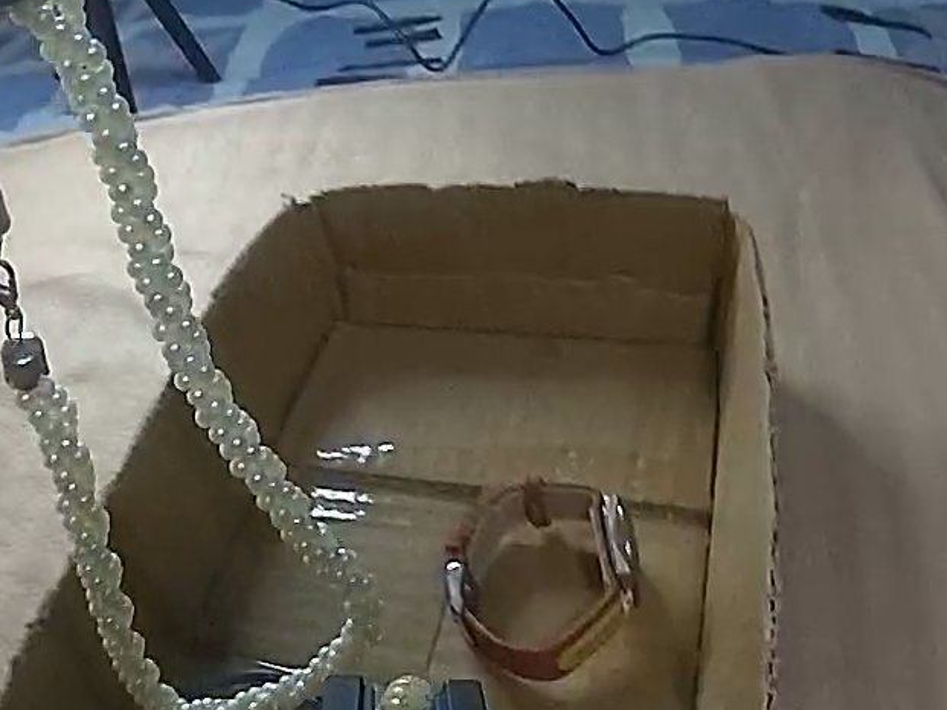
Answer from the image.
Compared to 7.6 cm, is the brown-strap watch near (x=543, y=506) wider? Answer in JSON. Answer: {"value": false}
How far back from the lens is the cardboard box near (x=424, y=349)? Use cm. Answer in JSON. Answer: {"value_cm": 36.1}
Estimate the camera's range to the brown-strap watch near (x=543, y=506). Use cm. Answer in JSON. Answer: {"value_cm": 28.7}
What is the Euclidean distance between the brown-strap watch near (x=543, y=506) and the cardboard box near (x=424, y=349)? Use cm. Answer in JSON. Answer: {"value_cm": 9.9}
